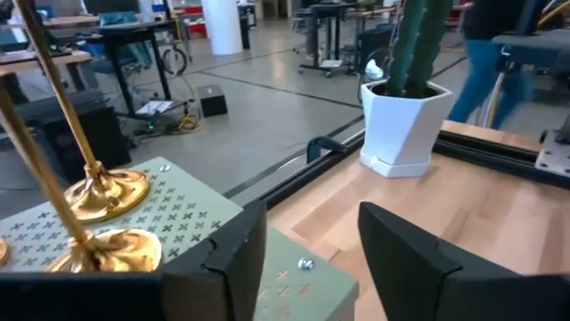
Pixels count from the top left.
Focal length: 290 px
depth to the matt pale-green perforated metal stand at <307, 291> - 0.15 m
gripper-frame up/down to the matt pale-green perforated metal stand - 0.06 m down
distance from fingertips to the gold candlestick at <111, 191> - 0.18 m
